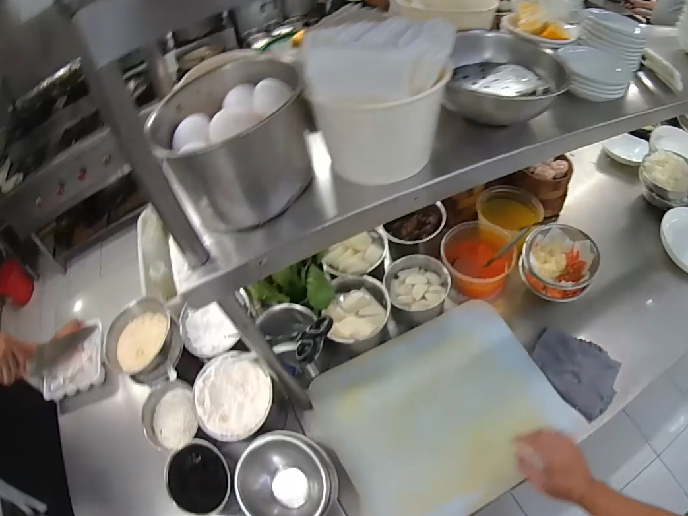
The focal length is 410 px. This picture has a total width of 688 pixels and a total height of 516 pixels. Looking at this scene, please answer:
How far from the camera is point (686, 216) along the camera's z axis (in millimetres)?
736

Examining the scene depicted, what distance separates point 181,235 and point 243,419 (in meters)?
0.419

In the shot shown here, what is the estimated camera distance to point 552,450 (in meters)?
0.465

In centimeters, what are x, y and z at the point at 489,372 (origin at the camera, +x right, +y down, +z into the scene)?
(25.2, 20.5, 66.7)

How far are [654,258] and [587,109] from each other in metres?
0.537

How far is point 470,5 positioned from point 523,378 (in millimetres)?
630

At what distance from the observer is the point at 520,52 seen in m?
0.409

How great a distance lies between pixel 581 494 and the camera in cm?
42.3

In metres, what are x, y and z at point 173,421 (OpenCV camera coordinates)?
(-0.327, 0.284, 0.652)

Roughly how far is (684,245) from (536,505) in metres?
1.040

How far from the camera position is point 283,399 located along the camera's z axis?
0.716 meters

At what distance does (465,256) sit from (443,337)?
0.606ft

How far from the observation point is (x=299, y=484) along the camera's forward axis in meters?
0.587

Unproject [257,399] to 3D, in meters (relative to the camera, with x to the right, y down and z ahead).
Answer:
(-0.164, 0.246, 0.684)

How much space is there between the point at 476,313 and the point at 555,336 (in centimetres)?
16.4

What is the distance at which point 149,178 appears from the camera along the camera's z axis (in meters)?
0.290

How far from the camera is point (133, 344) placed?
707mm

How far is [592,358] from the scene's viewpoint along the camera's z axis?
65.6cm
